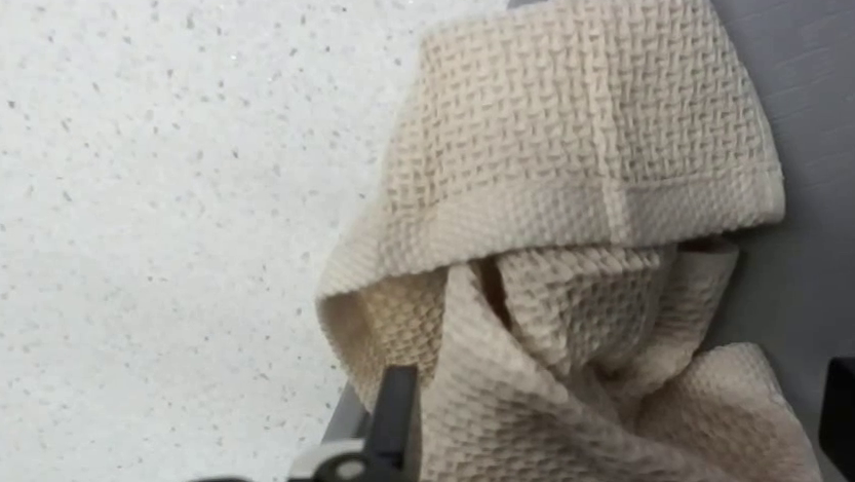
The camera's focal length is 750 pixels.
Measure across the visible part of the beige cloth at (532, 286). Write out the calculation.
Real size ≈ 13.2 cm
Endpoints: (320, 314), (734, 260)
Apparent size = sqrt((734 - 320)^2 + (314 - 260)^2) = 418 px
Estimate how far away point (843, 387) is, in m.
0.154
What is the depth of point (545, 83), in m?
0.199
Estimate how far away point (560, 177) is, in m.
0.195
